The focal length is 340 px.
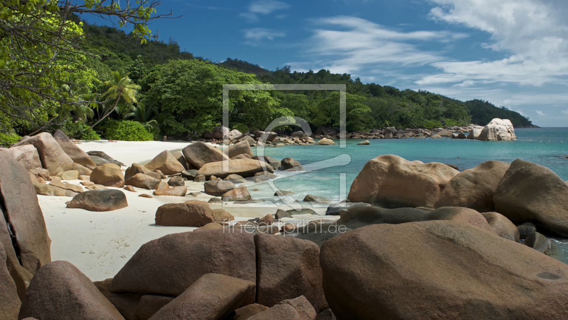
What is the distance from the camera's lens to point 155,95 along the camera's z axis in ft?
115

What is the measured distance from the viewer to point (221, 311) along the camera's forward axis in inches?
90.8

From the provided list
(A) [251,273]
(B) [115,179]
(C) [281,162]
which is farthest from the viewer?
(C) [281,162]

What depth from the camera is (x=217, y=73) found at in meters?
34.3

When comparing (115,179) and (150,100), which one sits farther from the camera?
(150,100)

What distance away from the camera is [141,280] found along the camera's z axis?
2789 millimetres

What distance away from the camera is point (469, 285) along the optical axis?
7.48ft

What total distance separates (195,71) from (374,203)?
29367 mm

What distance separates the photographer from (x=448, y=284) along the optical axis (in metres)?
2.28

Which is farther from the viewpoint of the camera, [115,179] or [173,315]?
[115,179]

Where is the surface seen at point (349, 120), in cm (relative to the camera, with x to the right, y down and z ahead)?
(1029, -620, 5419)

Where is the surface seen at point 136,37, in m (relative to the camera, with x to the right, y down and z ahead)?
(-1.93, -1.60, 4.48)

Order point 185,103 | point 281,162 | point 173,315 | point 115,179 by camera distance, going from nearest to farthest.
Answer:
1. point 173,315
2. point 115,179
3. point 281,162
4. point 185,103

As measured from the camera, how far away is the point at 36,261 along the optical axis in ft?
10.3

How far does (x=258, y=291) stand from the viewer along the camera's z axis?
2.82m

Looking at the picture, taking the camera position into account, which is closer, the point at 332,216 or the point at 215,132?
the point at 332,216

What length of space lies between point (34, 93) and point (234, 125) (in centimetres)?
3166

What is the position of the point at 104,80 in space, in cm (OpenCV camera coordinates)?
(-1523, -678, 2916)

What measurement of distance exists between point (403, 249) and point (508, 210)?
4943 millimetres

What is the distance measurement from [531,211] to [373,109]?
61.0m

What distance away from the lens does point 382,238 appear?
273cm

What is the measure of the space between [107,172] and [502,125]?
181ft

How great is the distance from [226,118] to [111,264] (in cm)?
2906
